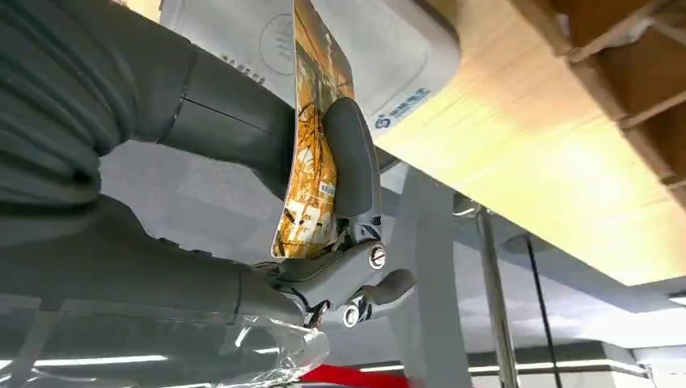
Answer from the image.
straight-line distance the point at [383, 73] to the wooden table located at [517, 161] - 15 cm
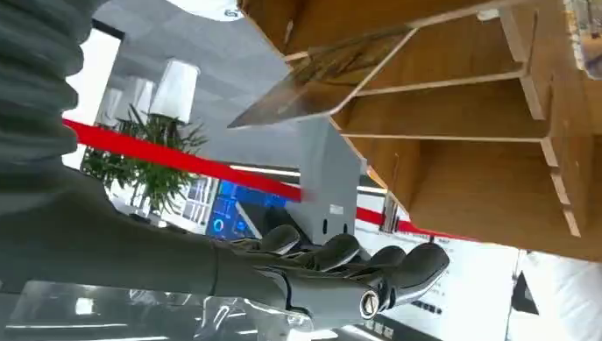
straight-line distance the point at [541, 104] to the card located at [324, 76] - 8 cm
